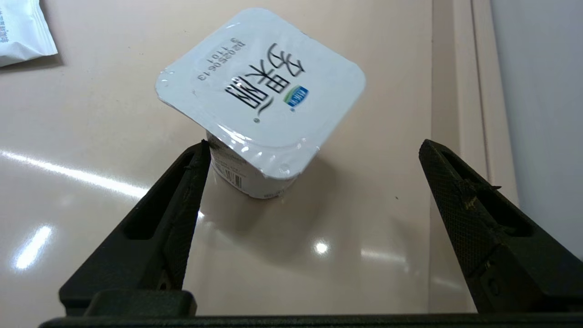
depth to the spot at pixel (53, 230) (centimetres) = 12.9
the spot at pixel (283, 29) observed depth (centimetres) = 11.8
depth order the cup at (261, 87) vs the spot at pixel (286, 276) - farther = spot at pixel (286, 276)
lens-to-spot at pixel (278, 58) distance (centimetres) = 11.1
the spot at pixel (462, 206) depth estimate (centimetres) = 8.9
